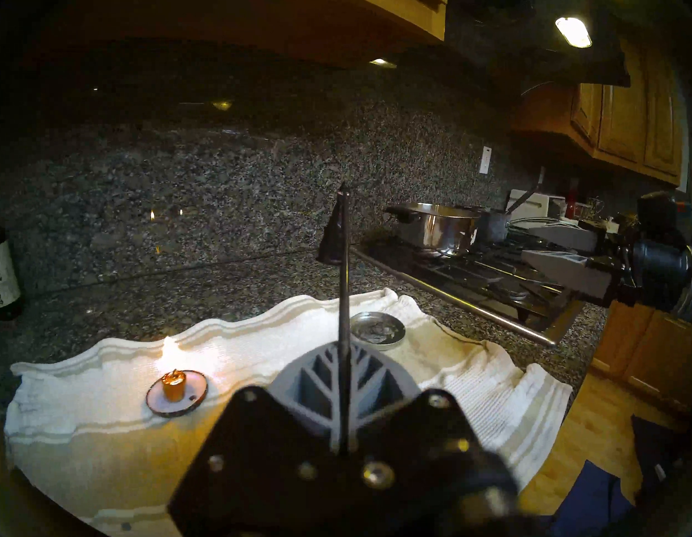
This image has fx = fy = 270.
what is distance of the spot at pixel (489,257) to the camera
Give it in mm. 676 mm
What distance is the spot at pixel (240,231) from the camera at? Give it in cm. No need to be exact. 60 cm
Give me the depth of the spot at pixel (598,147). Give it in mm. 1263 mm
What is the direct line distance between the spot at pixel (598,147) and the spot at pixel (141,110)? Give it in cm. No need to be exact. 207 cm
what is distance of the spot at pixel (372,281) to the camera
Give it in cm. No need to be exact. 56 cm
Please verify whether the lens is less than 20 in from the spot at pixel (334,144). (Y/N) N
